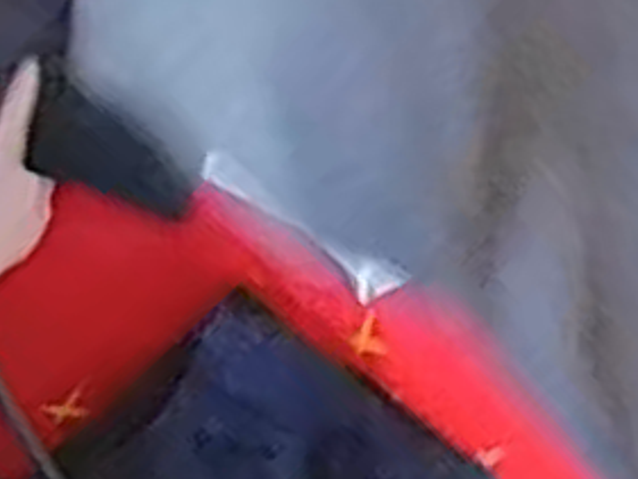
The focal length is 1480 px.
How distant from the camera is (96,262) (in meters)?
0.831

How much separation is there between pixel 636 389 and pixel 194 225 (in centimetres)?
58.8

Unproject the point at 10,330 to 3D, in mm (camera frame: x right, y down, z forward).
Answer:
(-166, 50, 827)

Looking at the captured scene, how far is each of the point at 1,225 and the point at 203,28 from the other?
1.800 ft

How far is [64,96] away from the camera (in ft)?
2.612

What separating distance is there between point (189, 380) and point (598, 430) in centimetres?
50.8

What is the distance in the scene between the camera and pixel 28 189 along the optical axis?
0.826 m

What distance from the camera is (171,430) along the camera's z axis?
2.496ft

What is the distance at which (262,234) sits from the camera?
82.7 centimetres

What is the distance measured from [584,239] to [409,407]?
52.2 cm

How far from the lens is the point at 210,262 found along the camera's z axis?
82.4cm

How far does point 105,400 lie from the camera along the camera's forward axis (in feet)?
2.591

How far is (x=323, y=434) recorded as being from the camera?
30.13 inches

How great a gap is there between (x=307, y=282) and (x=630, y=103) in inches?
23.22

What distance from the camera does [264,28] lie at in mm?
297

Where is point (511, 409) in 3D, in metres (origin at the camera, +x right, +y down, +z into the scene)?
(0.101, 0.089, 0.769)

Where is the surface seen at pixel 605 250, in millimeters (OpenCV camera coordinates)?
(49, 2, 252)

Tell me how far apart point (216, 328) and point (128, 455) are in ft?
0.267
